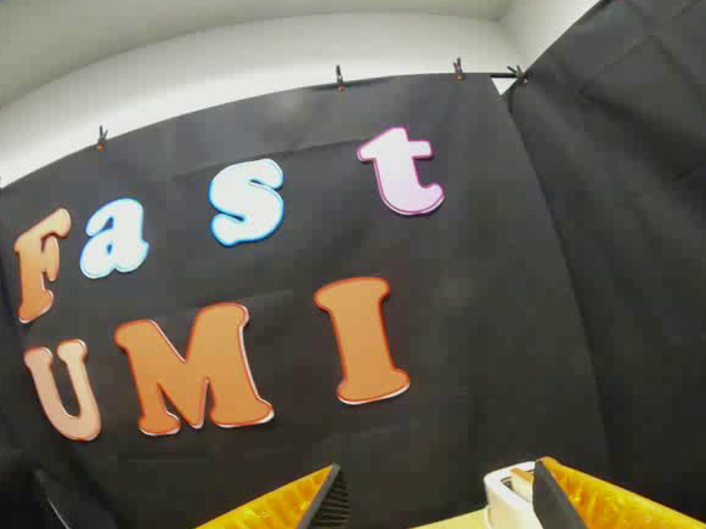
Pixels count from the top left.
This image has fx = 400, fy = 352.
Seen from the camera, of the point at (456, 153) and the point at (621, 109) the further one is the point at (456, 153).
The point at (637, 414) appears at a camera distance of 65.0 cm.
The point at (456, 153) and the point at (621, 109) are 44.8 cm apart.
